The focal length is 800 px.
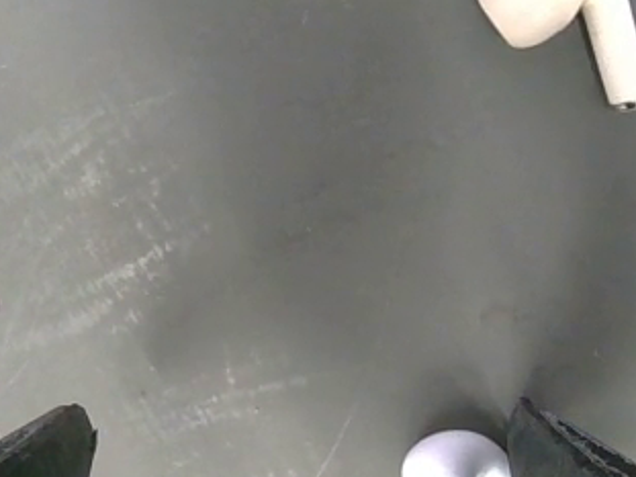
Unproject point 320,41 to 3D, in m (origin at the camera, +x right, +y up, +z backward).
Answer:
(0.000, 0.031, -0.132)

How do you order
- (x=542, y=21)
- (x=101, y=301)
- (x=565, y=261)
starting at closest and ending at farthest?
(x=542, y=21) < (x=565, y=261) < (x=101, y=301)

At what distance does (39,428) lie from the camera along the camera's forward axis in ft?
0.41

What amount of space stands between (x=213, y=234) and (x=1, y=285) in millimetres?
49

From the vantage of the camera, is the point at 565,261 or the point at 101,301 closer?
the point at 565,261

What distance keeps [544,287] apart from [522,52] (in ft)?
0.13

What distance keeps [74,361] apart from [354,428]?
0.06m

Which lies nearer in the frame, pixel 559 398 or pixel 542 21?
pixel 542 21

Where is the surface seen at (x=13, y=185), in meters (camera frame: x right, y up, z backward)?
(-0.058, 0.010, -0.154)

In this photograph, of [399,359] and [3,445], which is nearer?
[3,445]

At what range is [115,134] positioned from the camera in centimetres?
14.5

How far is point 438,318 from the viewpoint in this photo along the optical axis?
144 millimetres

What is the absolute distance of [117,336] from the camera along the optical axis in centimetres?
16.0

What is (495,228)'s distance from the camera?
0.445 ft

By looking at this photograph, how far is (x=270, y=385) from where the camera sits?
157mm

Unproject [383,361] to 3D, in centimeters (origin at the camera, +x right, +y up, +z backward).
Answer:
(1.2, -2.3, -14.9)

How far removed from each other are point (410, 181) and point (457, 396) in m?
0.04

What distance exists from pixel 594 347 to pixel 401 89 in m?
0.06

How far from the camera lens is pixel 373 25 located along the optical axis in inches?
5.08

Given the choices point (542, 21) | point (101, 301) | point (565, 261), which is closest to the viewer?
point (542, 21)

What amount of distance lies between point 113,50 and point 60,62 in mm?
11

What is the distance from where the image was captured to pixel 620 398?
0.14 m

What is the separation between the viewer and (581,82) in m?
0.12
